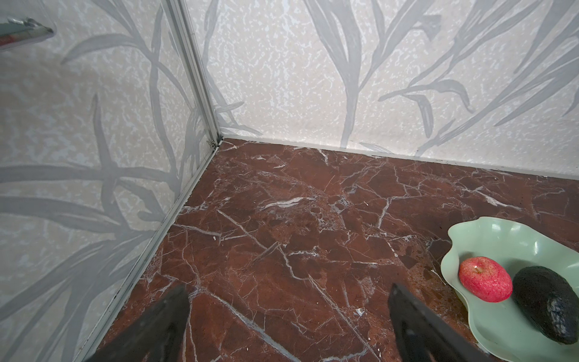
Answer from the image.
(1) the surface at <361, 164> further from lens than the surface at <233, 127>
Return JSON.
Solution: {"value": false}
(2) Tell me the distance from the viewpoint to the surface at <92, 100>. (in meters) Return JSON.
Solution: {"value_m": 0.306}
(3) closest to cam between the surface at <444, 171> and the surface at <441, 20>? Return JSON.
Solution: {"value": "surface at <441, 20>"}
